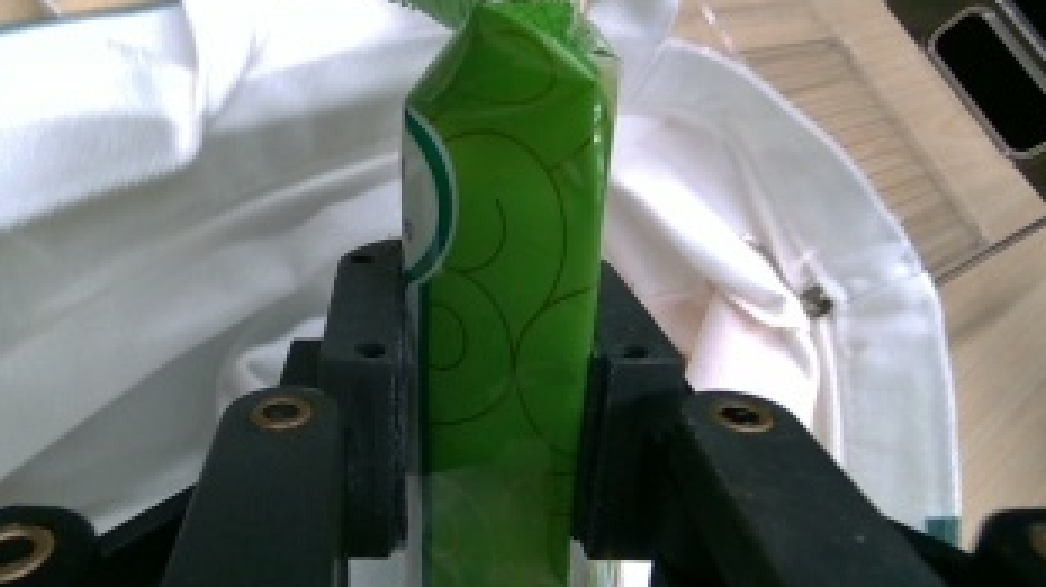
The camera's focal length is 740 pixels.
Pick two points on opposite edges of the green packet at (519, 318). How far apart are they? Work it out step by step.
Physical span ≈ 2.1 cm
Endpoints: (411, 317), (596, 320)
Span in the image = √((596 − 411)² + (320 − 317)²) = 185 px
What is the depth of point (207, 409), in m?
0.192
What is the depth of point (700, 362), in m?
0.228
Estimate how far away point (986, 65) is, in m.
0.409
